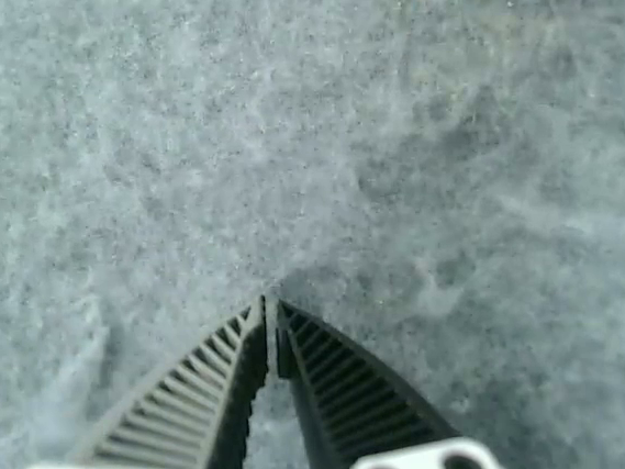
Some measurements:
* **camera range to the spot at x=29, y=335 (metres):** 0.152
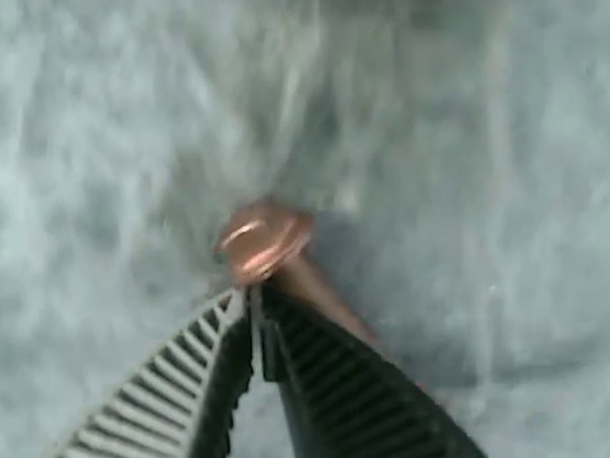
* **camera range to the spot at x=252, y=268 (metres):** 0.116
